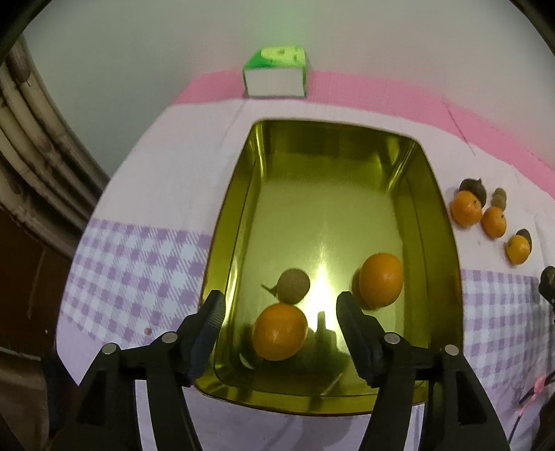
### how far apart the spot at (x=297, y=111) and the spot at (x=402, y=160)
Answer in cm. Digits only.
16.3

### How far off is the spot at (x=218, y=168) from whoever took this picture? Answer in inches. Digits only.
9.2

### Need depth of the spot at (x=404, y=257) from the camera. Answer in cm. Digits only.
17.1

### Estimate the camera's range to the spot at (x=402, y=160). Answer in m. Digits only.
0.209

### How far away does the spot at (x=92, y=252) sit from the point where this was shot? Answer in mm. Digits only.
192

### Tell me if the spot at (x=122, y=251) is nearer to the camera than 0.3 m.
yes

